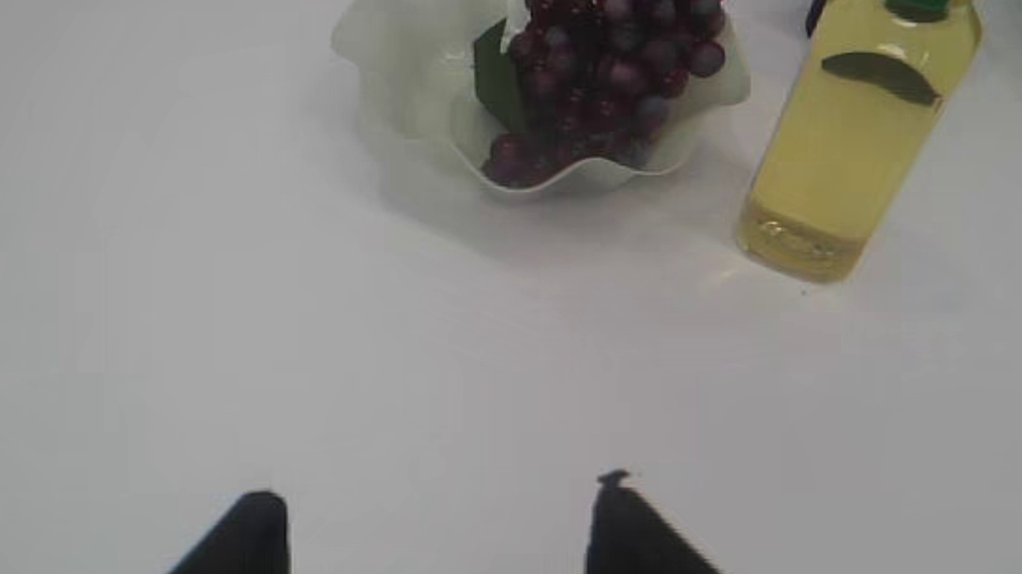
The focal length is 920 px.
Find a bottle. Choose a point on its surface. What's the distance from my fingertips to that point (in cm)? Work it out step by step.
Where the fingertips would meet: at (438, 555), depth ≈ 12.0 cm
Bottle: at (898, 31), depth ≈ 35.7 cm
Forward = object depth - fingertip depth = 35.7 - 12.0 = 23.7 cm
Right of the fingertips ≈ 18.0 cm
Down from the fingertips ≈ -13.9 cm
Straight-line distance = sqrt(forward^2 + right^2 + down^2) = sqrt(23.7^2 + 18.0^2 + (-13.9)^2) = 32.8 cm
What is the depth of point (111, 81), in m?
0.547
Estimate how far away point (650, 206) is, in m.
0.491
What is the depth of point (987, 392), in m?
0.422
